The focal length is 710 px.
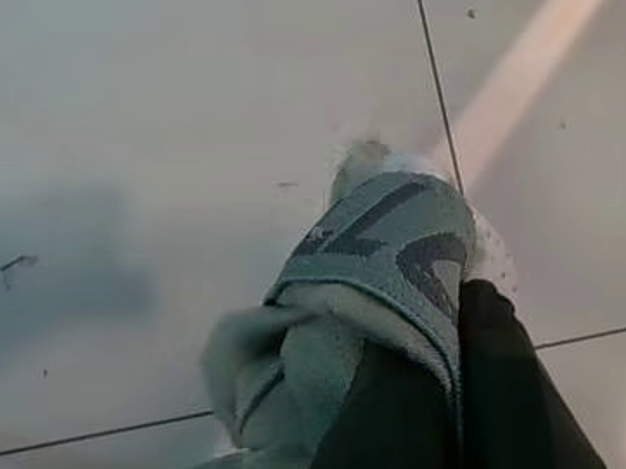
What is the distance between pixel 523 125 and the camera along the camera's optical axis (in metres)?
0.72

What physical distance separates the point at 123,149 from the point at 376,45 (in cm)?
27.8

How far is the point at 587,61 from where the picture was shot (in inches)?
29.05

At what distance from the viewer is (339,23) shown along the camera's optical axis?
0.74m

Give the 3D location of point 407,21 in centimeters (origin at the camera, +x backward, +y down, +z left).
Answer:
(-74.0, -22.6, -10.1)

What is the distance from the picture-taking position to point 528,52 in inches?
29.05

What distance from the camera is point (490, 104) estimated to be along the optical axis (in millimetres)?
727

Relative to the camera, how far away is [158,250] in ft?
2.31

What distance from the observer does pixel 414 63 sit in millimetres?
733

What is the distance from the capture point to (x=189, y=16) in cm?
74.2

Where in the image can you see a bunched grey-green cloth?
[367, 265]

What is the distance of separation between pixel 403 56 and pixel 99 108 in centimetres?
31.4

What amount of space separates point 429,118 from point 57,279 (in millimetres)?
399

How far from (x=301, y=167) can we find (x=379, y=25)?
0.17 meters

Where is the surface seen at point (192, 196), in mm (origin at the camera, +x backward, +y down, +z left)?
(-714, -37, 116)
